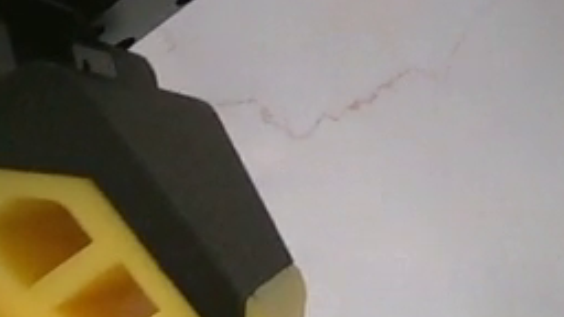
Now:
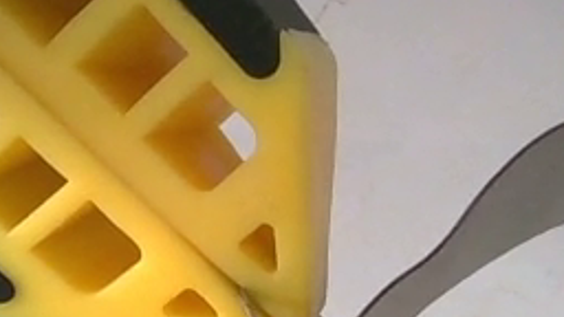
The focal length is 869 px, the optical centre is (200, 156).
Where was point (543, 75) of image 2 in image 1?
[521, 213]
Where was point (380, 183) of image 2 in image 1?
[357, 302]
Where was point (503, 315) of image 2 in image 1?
out of view
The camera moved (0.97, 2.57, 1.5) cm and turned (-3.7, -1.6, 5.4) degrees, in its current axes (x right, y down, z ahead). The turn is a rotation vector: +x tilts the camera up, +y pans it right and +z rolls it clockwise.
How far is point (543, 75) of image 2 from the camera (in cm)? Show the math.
Same point in image 1: (521, 213)
Lens distortion: small
Corrected for the turn = (521, 213) rotated by (3.7, 1.6, -5.4) degrees = (550, 125)
Shift in y = 125 - 75 = 50 px
Pixels from centre = 125 - 156 = -31 px
Depth = (focal length * move down - pixels from centre * move ahead) / shift = (869 * 2.57 - (-31) * 1.5) / 50 = (2233.33 - (-46.5)) / 50 = 2279.83 / 50 = 45.6 cm
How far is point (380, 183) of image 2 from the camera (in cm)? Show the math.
Same point in image 1: (357, 302)
Lens distortion: small
Corrected for the turn = (357, 302) rotated by (3.7, 1.6, -5.4) degrees = (391, 229)
Shift in y = 229 - 183 = 46 px
Pixels from centre = 229 - 156 = 73 px
Depth = (focal length * move down - pixels from centre * move ahead) / shift = (869 * 2.57 - 73 * 1.5) / 46 = (2233.33 - 109.5) / 46 = 2123.83 / 46 = 46.2 cm
